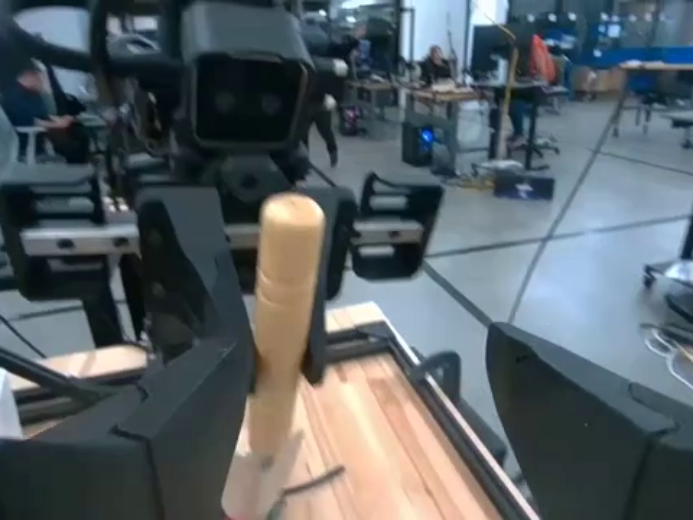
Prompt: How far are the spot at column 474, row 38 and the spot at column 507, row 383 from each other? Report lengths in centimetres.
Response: They're about 523.1 centimetres apart.

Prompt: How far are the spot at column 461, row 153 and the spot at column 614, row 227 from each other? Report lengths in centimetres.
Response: They're about 222.8 centimetres apart.

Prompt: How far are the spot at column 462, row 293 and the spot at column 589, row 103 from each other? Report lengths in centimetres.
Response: They're about 563.3 centimetres apart.

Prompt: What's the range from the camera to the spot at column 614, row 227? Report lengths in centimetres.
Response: Around 368.8 centimetres.

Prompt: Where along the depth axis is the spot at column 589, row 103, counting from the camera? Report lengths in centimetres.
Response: That's 700.3 centimetres.

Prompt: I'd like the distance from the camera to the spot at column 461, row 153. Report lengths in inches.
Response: Looks like 218.3 inches.

